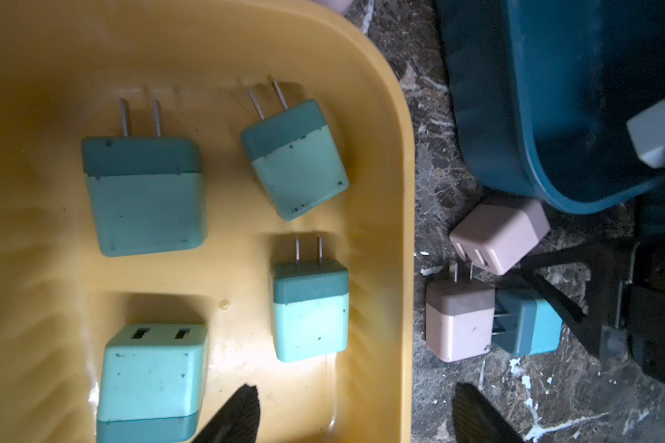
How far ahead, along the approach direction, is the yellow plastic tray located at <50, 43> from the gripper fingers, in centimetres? I'd say 6.2 centimetres.
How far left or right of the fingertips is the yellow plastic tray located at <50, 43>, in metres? That's 0.110 metres to the left.
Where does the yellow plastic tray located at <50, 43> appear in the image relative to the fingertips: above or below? In the image, the yellow plastic tray located at <50, 43> is above the fingertips.
